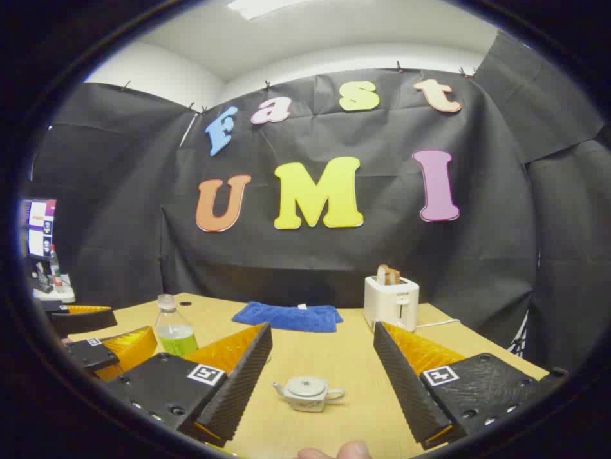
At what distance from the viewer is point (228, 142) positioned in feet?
3.508

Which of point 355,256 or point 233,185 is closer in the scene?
point 355,256

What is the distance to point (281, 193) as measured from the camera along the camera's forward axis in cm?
89.5

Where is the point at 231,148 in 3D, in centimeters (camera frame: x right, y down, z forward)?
(-41.3, -51.5, 105.0)

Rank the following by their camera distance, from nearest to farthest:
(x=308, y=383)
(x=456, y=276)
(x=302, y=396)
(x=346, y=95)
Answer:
(x=302, y=396) < (x=308, y=383) < (x=456, y=276) < (x=346, y=95)

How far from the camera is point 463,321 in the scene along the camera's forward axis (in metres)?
0.591

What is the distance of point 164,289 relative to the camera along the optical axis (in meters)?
1.053

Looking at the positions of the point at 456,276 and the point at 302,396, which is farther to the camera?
the point at 456,276

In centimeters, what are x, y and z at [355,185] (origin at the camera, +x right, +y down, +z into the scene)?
(19.0, -19.6, 78.4)

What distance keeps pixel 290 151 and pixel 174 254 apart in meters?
0.913

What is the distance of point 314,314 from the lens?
2.261 feet

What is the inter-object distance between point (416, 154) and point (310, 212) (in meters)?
0.493

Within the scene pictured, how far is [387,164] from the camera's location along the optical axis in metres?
0.746

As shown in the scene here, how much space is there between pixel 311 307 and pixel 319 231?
0.340 meters

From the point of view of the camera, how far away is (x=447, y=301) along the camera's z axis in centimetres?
64.4

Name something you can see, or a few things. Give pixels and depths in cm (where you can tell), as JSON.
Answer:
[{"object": "bottle", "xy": [172, 333]}, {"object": "small pale teapot", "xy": [307, 392], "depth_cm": 19.5}]

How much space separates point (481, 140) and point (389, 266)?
752 millimetres

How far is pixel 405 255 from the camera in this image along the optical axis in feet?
2.312
